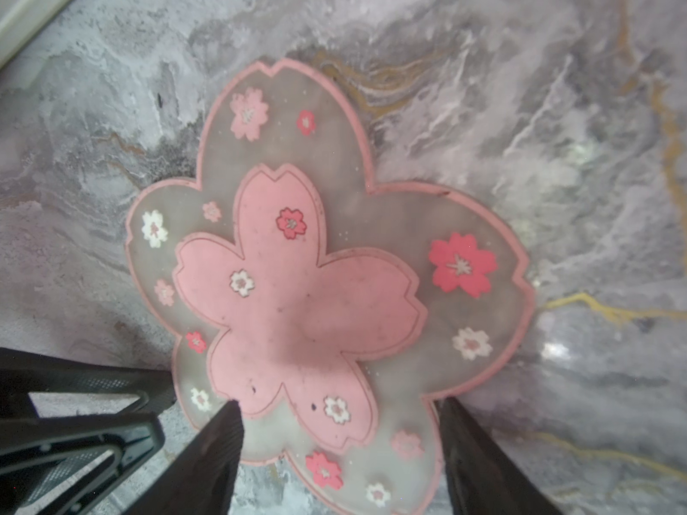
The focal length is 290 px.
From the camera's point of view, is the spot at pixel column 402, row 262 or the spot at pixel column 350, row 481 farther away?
Between the spot at pixel column 350, row 481 and the spot at pixel column 402, row 262, the more distant from the lens is the spot at pixel column 350, row 481.
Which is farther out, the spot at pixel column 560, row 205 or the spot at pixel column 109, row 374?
Of the spot at pixel column 560, row 205 and the spot at pixel column 109, row 374, the one farther from the camera is the spot at pixel column 109, row 374.
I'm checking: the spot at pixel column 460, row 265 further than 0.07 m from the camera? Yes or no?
Yes.
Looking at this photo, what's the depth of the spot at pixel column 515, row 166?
In camera coordinates, the spot at pixel column 515, row 166 has a depth of 0.076 m.
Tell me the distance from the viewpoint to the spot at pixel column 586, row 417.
The distance between the lens and the spot at pixel column 586, row 417 is 0.084 m.
